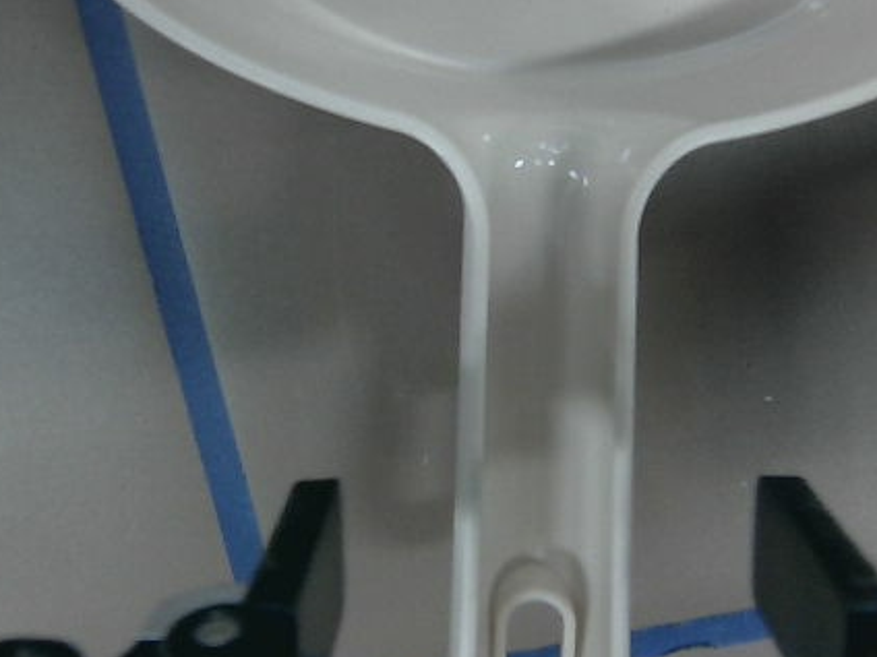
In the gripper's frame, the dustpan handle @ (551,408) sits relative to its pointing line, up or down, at 1 cm up.
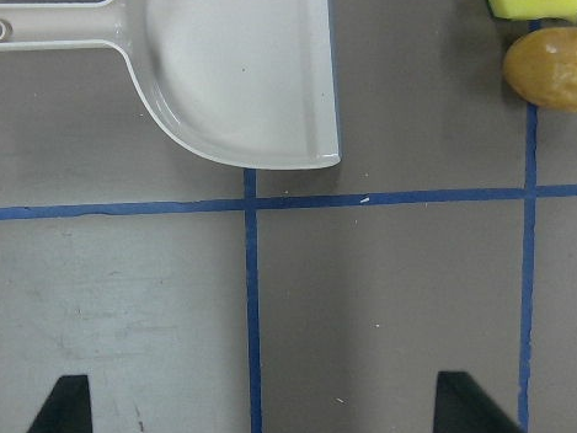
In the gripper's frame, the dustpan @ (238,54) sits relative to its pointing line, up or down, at 12 cm up.
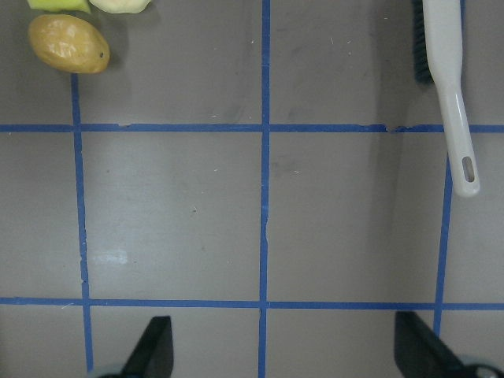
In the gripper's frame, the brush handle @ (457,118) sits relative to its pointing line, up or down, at 11 cm up.
